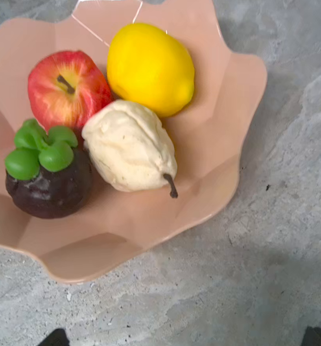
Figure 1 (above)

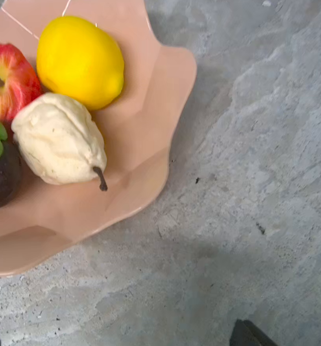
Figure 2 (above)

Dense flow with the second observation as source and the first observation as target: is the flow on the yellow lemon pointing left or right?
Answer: right
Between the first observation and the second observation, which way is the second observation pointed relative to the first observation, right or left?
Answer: right
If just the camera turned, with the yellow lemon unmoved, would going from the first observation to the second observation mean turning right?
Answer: yes
